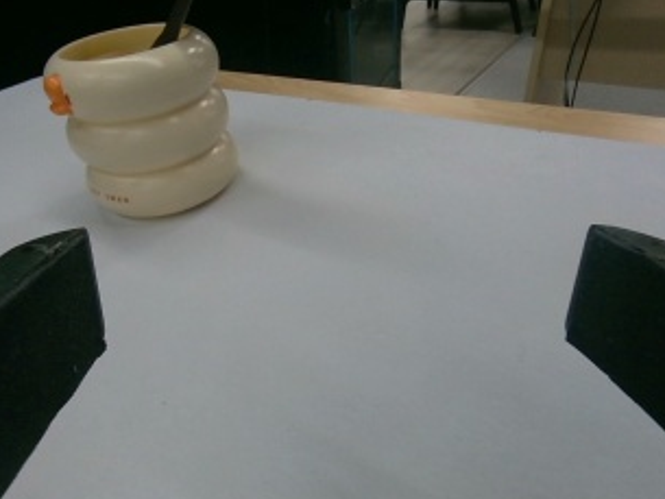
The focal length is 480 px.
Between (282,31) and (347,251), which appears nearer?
(347,251)

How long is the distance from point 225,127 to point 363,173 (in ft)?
0.32

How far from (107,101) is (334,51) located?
4.824 ft

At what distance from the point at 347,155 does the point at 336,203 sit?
65 millimetres

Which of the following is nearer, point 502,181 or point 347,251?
point 347,251

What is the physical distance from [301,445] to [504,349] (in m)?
0.09

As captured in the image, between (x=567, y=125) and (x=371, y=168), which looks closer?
(x=371, y=168)

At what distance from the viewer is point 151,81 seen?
250mm

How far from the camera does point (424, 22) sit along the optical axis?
11.029 ft

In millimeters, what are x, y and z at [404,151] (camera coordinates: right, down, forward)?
(51, -71, 348)

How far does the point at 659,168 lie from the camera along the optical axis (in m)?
0.30

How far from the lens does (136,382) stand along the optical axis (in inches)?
7.79

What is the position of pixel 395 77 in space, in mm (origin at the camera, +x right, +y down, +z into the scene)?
(285, -785, 2185)

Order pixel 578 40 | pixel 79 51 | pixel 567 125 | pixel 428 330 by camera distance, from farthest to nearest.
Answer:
pixel 578 40 > pixel 567 125 > pixel 79 51 > pixel 428 330

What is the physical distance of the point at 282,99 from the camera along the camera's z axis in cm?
45.1

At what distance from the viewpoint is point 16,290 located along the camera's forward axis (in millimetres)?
63

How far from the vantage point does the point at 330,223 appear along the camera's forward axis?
11.12 inches

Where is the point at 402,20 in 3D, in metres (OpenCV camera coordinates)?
(0.305, -1.011, 2.115)

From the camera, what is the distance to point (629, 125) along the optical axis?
394 millimetres

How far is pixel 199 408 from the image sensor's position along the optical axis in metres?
0.19

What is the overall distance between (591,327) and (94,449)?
0.566ft

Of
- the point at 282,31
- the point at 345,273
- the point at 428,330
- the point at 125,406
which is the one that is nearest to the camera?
the point at 125,406

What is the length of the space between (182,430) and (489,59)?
283.5cm
